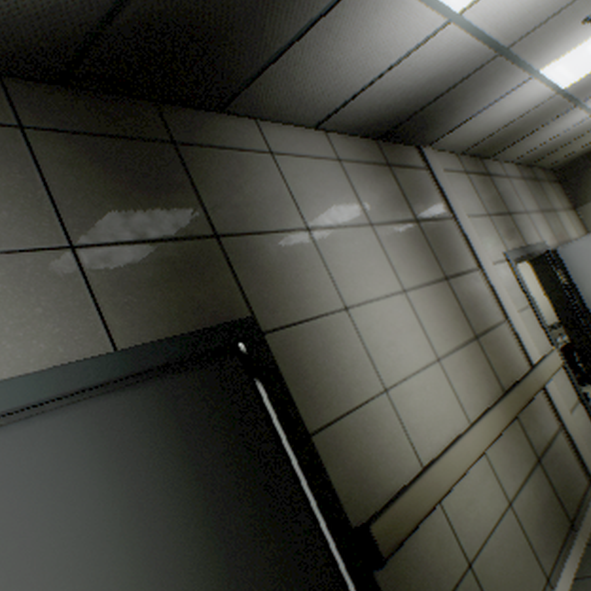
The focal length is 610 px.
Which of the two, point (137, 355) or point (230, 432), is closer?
point (137, 355)

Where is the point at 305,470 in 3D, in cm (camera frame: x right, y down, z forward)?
(3, 72, 246)

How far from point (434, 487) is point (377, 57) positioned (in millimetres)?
2330

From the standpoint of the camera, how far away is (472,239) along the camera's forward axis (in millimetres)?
5582

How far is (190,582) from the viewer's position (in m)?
1.80

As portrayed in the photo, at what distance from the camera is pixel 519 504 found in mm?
3973

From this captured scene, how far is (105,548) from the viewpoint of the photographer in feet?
5.34

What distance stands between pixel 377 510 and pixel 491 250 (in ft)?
12.4

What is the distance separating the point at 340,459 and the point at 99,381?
1.27 meters

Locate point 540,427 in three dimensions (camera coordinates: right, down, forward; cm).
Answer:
(184, 104, 490)

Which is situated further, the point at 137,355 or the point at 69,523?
the point at 137,355

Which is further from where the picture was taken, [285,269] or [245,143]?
[245,143]

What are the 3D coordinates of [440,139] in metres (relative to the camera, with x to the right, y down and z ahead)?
(1.23, -1.35, 5.71)

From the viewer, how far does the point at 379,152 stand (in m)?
4.86

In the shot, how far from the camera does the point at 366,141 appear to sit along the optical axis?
4751 millimetres

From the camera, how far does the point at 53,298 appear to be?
1.89 meters

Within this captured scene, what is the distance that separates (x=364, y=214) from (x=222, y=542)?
2.62 meters

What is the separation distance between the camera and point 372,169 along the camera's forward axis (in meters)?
4.58

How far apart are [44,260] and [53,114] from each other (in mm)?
679

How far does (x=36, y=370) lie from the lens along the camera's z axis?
173cm

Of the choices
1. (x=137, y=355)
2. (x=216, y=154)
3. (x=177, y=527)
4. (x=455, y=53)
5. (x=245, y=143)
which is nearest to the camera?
(x=177, y=527)

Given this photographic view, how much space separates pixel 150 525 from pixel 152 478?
150 millimetres

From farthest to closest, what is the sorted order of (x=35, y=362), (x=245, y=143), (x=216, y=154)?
(x=245, y=143) → (x=216, y=154) → (x=35, y=362)
